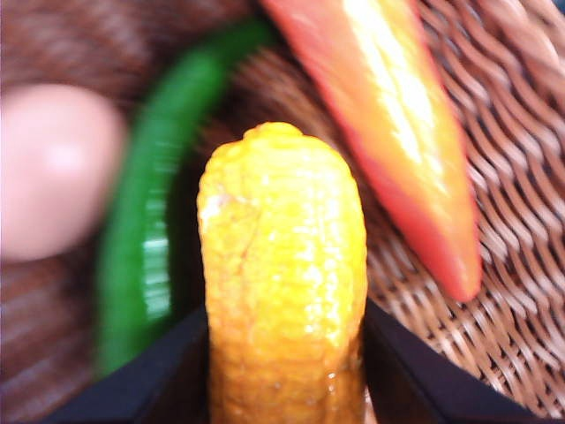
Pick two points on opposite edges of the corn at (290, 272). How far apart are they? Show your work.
True size ≈ 4.1 cm
Edges: (204, 275), (367, 271)
Size in pixels = √((367 - 204)² + (275 - 271)²) = 163 px
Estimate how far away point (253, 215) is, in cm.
9.1
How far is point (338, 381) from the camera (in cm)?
9.0
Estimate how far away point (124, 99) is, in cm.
14.5
